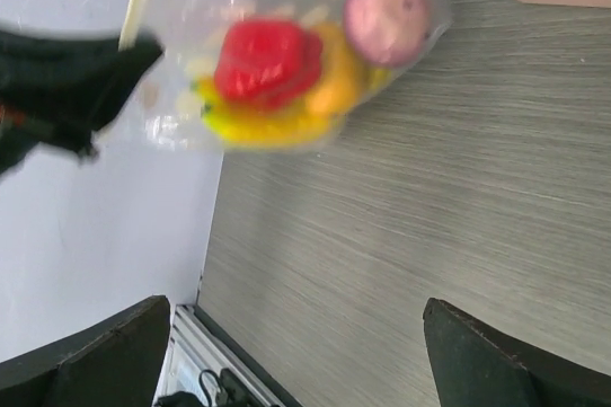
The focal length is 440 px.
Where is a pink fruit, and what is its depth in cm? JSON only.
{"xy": [387, 19], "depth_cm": 34.0}
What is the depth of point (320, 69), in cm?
36.8
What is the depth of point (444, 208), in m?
0.420
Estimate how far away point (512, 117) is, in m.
0.371
